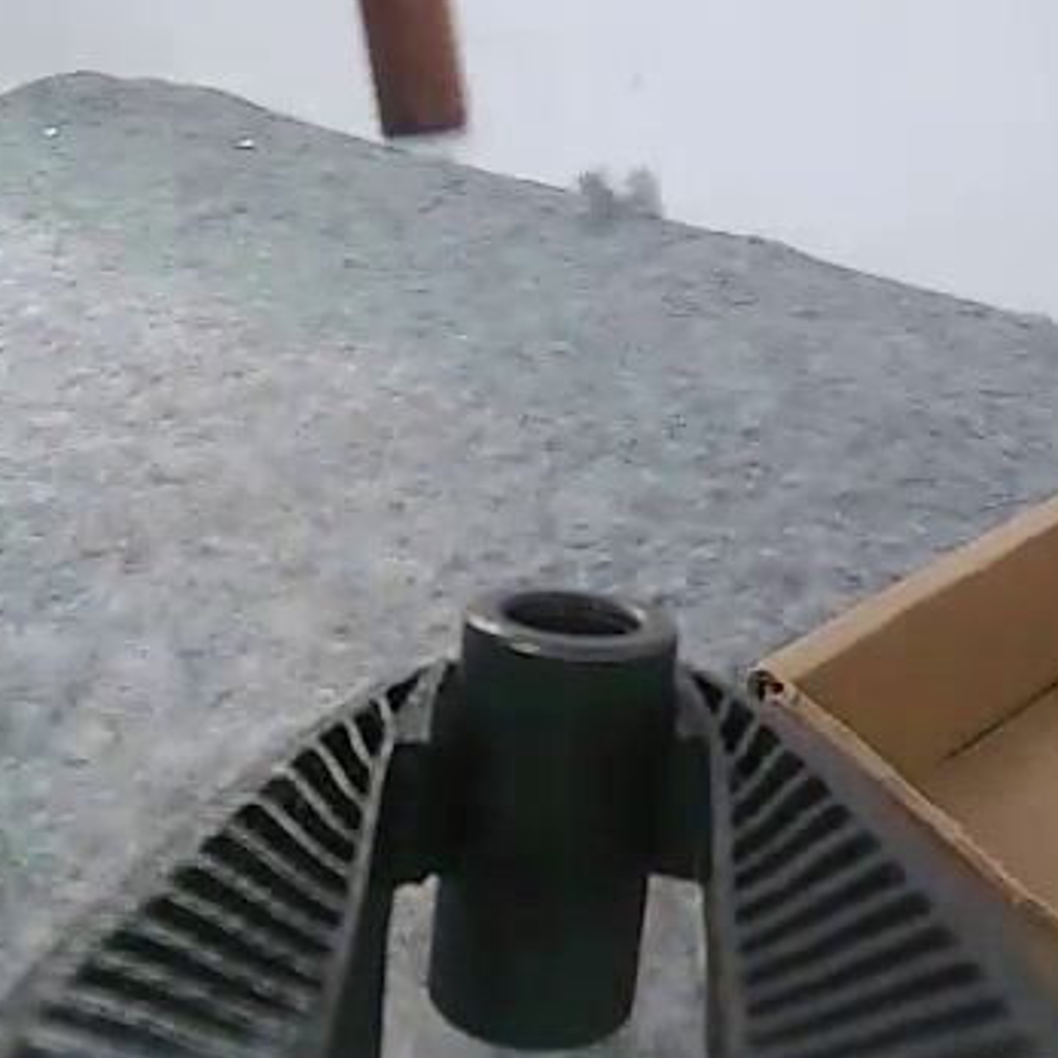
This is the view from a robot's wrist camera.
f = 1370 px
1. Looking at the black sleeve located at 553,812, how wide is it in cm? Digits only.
2.0
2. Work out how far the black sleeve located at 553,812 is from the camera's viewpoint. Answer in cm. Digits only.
11.5
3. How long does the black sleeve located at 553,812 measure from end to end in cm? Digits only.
3.9
